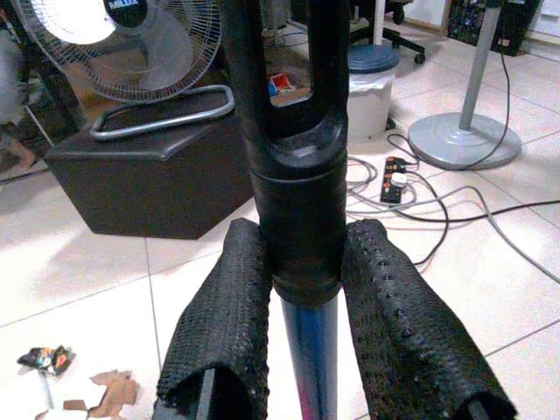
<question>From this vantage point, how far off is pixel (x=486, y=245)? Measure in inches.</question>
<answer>36.4 in.</answer>
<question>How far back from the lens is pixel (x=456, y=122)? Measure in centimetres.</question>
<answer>128.9 cm.</answer>
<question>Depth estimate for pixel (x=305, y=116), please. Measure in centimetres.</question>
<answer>7.5 cm.</answer>
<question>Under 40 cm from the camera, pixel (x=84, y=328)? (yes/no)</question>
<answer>No.</answer>
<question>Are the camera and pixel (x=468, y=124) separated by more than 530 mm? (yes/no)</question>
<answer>Yes.</answer>
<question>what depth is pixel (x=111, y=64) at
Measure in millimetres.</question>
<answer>859 mm.</answer>
